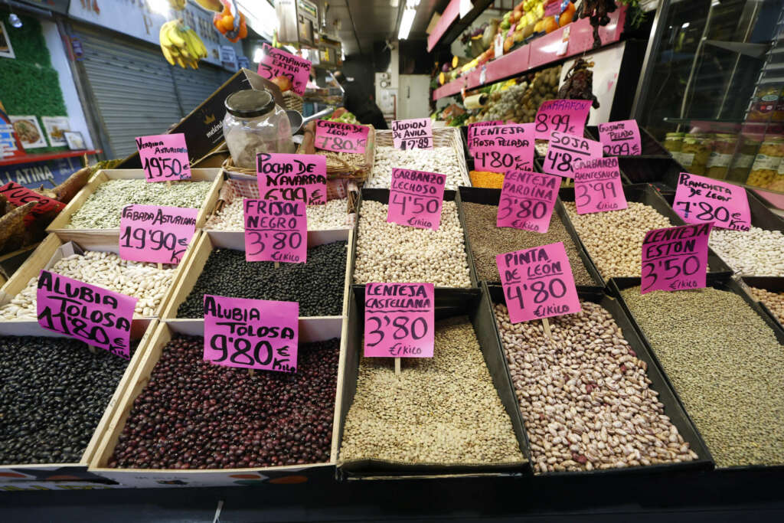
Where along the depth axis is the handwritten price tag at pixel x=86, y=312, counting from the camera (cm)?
58.8 cm.
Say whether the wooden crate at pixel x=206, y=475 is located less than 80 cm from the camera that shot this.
Yes.
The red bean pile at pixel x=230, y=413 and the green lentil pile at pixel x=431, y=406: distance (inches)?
11.1 in.
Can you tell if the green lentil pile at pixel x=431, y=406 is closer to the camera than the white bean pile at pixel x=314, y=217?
Yes.
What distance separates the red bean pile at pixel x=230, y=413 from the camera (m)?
0.535 m.
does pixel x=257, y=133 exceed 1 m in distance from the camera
No.
